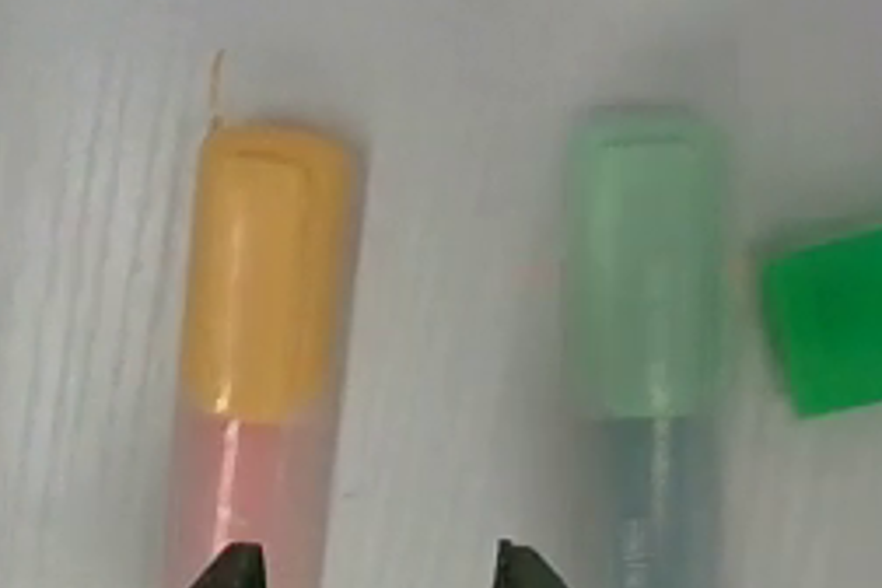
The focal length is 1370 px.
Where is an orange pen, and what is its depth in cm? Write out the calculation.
Pixel: (278, 190)
Edge pixels: (172, 451), (329, 465)
Apparent size = sqrt((329 - 172)^2 + (465 - 451)^2) = 158 px
Real size: about 2.6 cm
Depth = focal length * real size / apparent size = 1370 * 2.6 / 158 = 22.5 cm
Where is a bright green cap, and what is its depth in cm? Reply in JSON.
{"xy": [876, 316], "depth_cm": 20.8}
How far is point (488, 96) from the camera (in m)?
0.218
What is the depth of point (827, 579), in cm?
22.6
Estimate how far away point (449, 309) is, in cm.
22.4
